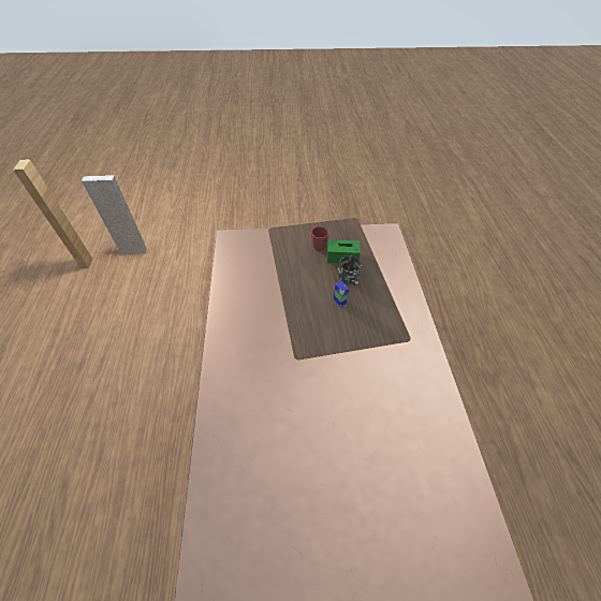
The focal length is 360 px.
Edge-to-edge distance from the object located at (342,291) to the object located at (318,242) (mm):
213
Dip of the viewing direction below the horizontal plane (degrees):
52
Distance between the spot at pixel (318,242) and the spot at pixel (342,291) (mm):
260
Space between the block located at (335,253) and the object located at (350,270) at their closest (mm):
23
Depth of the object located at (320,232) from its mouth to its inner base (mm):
71
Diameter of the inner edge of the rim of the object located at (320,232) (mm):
58
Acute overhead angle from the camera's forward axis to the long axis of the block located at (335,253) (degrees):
88
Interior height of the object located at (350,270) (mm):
62
